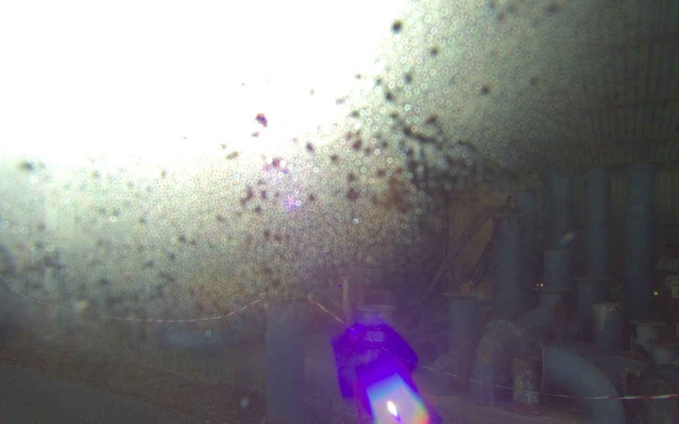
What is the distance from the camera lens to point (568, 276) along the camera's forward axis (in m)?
6.29

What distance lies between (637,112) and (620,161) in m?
4.33

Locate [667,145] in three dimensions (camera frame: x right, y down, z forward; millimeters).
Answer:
(9227, -1775, 13765)

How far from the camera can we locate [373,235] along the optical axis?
20.2m

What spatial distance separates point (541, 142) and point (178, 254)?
11218mm

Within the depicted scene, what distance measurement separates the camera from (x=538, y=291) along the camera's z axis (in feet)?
20.8

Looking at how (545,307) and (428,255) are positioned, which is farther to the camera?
(428,255)

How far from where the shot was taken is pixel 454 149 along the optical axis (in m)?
15.2

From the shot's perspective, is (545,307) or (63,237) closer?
(545,307)

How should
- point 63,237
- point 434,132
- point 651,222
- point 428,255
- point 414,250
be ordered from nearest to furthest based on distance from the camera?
point 651,222 < point 63,237 < point 434,132 < point 428,255 < point 414,250

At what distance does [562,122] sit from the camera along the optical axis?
1245 cm

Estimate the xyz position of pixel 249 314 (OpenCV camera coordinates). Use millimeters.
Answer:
(-1364, 1489, 6919)

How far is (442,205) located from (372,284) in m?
8.73

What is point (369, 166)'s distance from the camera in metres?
17.3

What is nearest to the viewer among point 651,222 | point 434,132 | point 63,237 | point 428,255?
point 651,222

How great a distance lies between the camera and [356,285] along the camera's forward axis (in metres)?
10.00

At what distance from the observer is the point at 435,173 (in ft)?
59.3

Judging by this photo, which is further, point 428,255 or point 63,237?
point 428,255

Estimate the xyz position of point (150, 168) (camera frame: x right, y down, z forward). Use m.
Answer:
(-8.05, -1.77, 19.54)

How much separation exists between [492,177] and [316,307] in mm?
11426

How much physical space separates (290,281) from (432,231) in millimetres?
11484

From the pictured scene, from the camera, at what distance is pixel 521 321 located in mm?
5715

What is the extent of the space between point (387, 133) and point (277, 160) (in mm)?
5221
